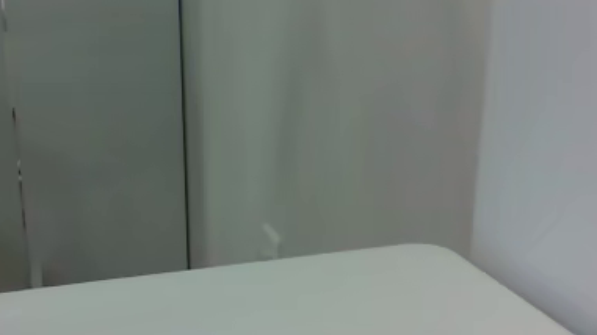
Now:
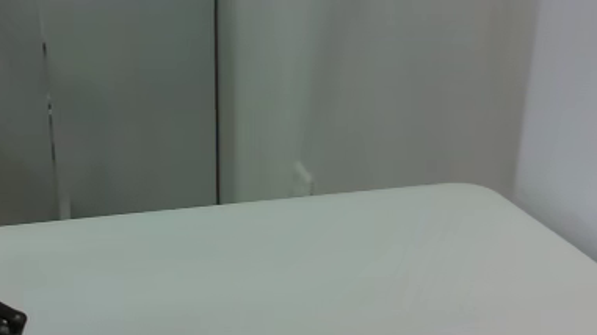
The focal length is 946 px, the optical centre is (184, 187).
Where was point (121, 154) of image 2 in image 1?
[92, 219]
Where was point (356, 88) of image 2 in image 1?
[318, 152]
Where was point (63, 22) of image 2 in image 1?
[32, 91]
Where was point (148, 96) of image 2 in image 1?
[117, 161]
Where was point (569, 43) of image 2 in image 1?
[513, 108]
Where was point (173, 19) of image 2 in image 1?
[140, 86]
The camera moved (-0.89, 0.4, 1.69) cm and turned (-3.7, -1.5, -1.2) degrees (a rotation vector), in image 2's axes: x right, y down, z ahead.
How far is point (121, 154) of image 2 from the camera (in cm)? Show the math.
Match in image 1: (92, 219)
Lens distortion: small
Corrected for the turn = (92, 219) rotated by (3.7, 1.5, 1.2) degrees = (117, 156)
Disparity in x = 117 - 121 = -4 px, too small to triangulate
Depth by eye ≈ 201.7 cm
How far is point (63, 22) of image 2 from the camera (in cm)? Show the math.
Match in image 1: (32, 91)
Lens distortion: small
Corrected for the turn = (32, 91) rotated by (3.7, 1.5, 1.2) degrees = (59, 26)
Disparity in x = 59 - 63 = -4 px, too small to triangulate
Depth by eye ≈ 187.8 cm
